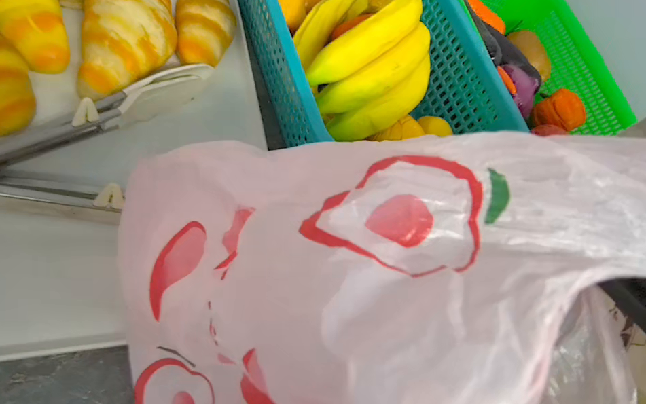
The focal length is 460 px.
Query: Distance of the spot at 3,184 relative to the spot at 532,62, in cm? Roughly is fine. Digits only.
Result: 68
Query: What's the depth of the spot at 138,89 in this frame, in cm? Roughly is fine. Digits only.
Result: 38
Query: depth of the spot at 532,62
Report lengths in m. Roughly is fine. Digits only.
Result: 0.69
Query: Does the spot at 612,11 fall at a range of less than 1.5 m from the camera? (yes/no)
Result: Yes
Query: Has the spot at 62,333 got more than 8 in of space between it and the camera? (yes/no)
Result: Yes
